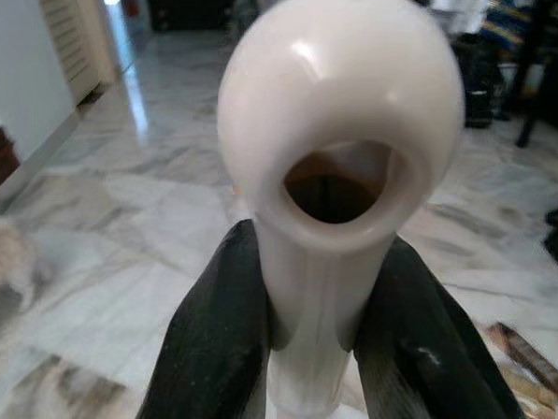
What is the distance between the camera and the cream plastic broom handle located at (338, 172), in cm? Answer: That's 6.1 centimetres.
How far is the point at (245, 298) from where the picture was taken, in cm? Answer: It's about 6.6 centimetres away.
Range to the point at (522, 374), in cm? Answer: About 85.6 centimetres from the camera.
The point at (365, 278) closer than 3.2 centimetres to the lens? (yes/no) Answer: no
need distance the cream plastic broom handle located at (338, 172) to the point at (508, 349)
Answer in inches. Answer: That's roughly 40.9 inches.
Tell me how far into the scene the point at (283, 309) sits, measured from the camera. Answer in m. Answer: The point at (283, 309) sits about 0.068 metres away.
